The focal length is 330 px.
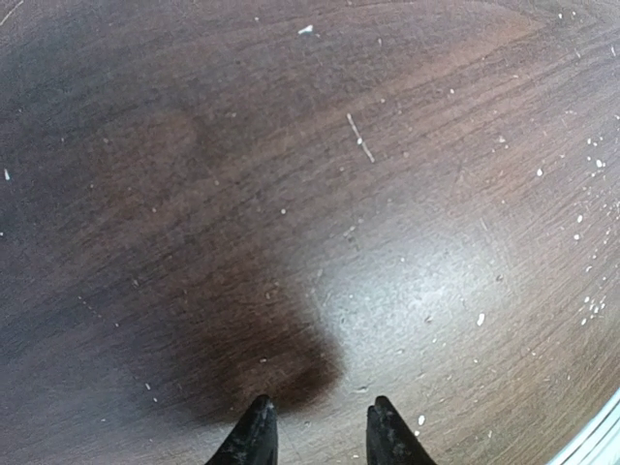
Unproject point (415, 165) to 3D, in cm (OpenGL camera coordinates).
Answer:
(3.5, 2.8, -11.1)

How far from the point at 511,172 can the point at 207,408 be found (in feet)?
0.501

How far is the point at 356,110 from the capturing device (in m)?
0.105

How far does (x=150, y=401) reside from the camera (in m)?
0.099

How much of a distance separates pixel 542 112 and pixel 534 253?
0.224 ft

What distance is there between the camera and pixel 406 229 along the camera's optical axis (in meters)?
0.112

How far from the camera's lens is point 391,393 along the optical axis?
11.8 cm

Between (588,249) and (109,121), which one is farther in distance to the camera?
(588,249)

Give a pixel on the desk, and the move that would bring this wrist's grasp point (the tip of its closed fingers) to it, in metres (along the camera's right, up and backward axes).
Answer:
[291, 194], offset (-0.010, 0.068, -0.010)

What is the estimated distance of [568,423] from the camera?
15.3 centimetres

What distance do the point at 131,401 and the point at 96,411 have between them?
1.8 cm

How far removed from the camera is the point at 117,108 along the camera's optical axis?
88 millimetres

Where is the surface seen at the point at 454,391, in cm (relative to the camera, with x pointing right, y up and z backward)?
(6.0, -6.6, -12.5)

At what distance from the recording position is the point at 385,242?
11.1 centimetres

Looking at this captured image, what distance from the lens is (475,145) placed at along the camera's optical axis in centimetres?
11.6

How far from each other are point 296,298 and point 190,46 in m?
0.094

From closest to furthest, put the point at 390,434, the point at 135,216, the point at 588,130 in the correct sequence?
1. the point at 390,434
2. the point at 135,216
3. the point at 588,130

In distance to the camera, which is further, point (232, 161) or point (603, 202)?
point (603, 202)
